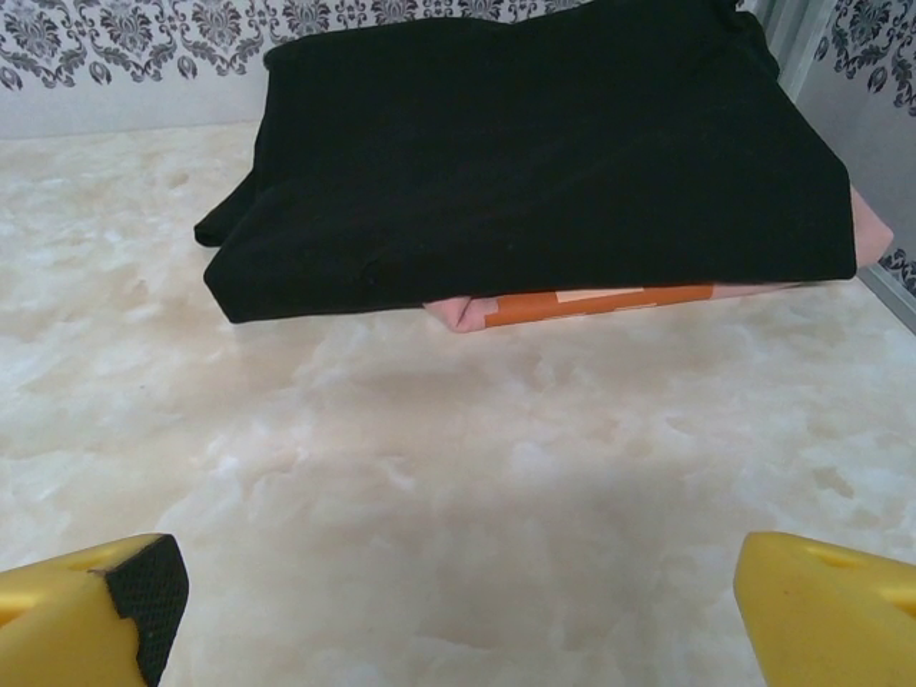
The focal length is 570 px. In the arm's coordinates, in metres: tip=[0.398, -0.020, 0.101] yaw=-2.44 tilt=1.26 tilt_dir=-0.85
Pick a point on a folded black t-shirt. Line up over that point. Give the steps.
Folded black t-shirt: at (530, 143)
Where the gripper would land: below the picture
Offset right in the picture ~ 0.037 m
Offset up in the picture ~ 0.246 m
Picture right, in the arm's axes = (cos(yaw), sin(yaw)) = (cos(-2.44), sin(-2.44)) = (-0.764, -0.645)
Picture up, in the arm's axes = (-sin(yaw), cos(yaw)) = (0.645, -0.764)
Move = offset right * picture right + offset up * picture up = 0.037 * (-0.764, -0.645) + 0.246 * (0.645, -0.764) = (0.130, -0.212) m
Goal = tip + move = (0.398, -0.020) + (0.130, -0.212) = (0.528, -0.232) m
Distance to move = sqrt(0.130**2 + (-0.212)**2) = 0.249 m
Lined up to begin with (within 0.02 m)? 0.249 >= 0.02, so no
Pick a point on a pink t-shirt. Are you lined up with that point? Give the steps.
Pink t-shirt: at (573, 304)
Where the gripper would land: below the picture
Offset right in the picture ~ 0.049 m
Offset up in the picture ~ 0.155 m
Picture right, in the arm's axes = (cos(yaw), sin(yaw)) = (cos(-2.44), sin(-2.44)) = (-0.764, -0.645)
Picture up, in the arm's axes = (-sin(yaw), cos(yaw)) = (0.645, -0.764)
Move = offset right * picture right + offset up * picture up = 0.049 * (-0.764, -0.645) + 0.155 * (0.645, -0.764) = (0.063, -0.150) m
Goal = tip + move = (0.398, -0.020) + (0.063, -0.150) = (0.461, -0.170) m
Distance to move = sqrt(0.063**2 + (-0.150)**2) = 0.163 m
Lined up (within 0.02 m)? 0.163 >= 0.02, so no
